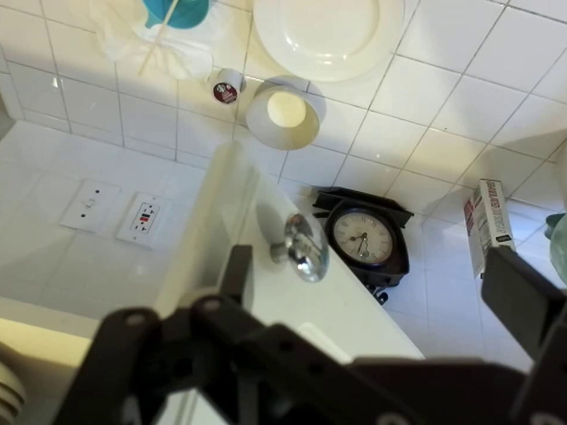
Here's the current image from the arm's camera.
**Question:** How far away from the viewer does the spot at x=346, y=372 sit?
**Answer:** 83 mm.

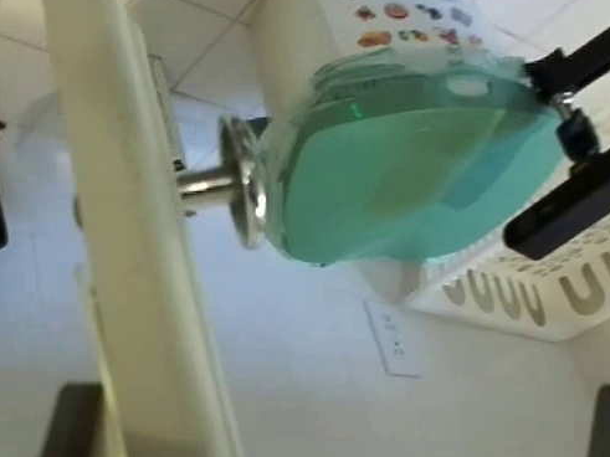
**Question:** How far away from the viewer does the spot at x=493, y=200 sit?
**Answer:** 892 mm.

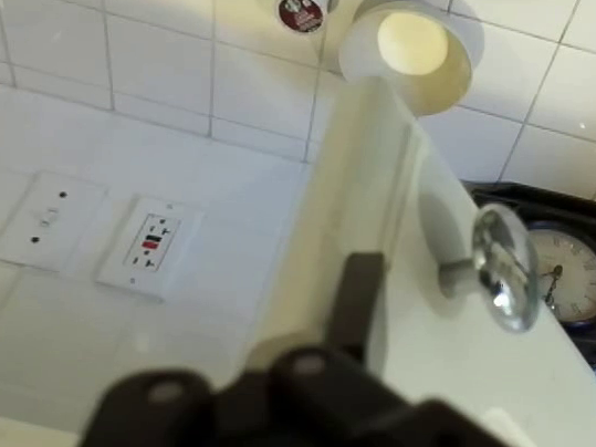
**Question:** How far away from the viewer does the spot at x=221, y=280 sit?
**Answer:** 847 mm.

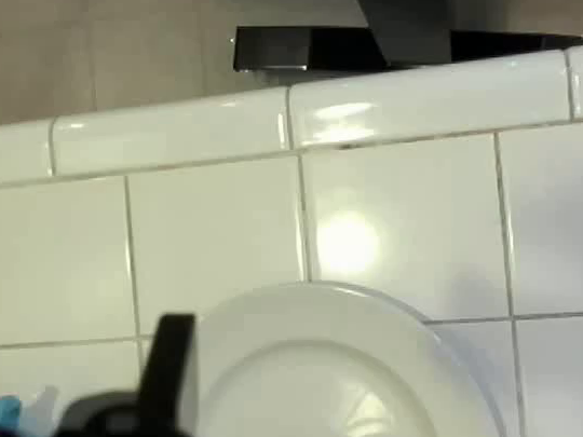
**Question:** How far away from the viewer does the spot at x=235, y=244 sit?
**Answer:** 475 mm.

